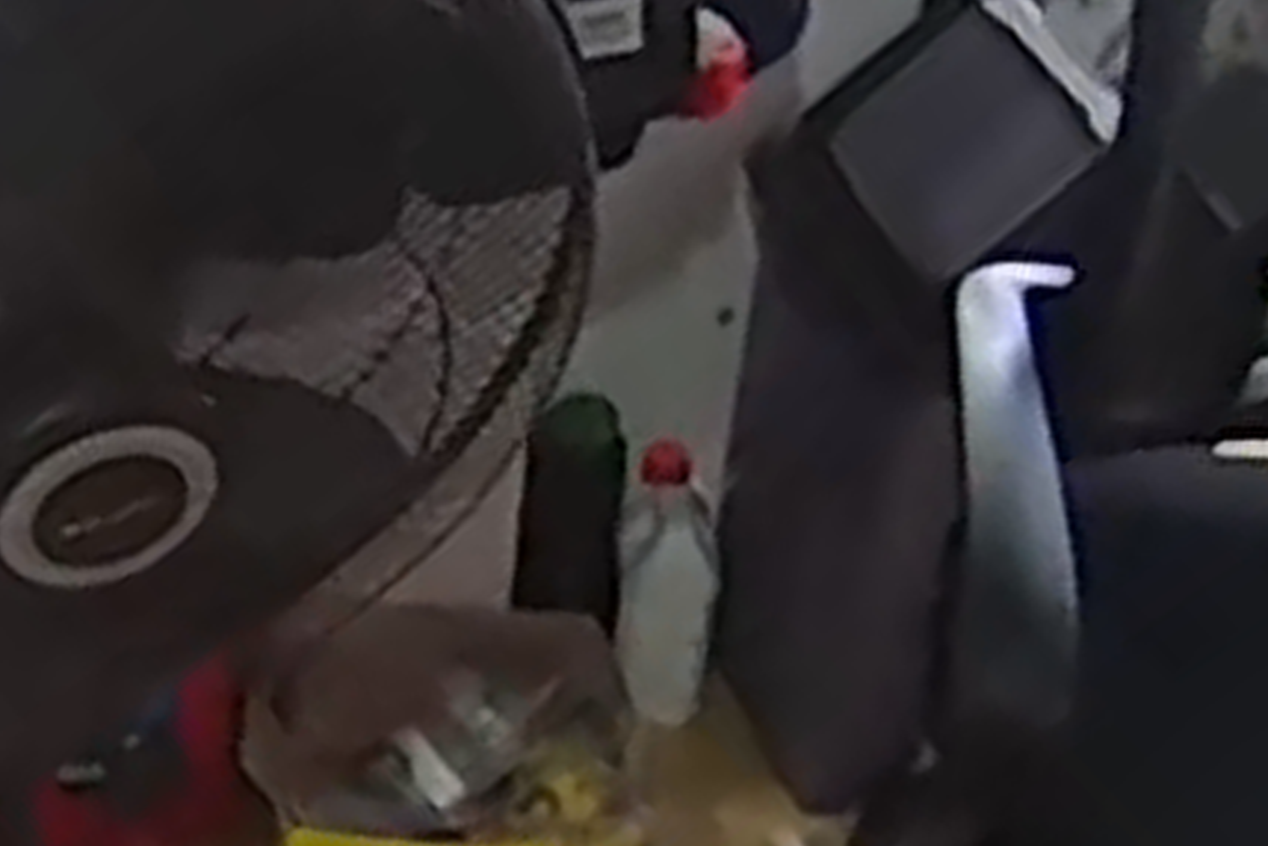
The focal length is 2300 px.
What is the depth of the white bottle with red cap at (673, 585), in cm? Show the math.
Edge pixels: (673, 441), (659, 729)
Actual size ≈ 19.8 cm
Size in the image = √((673 − 659)² + (729 − 441)²) = 288 px
Distance from the camera = focal length × actual size / size in the image = 2300 × 19.8 / 288 = 158.1 cm
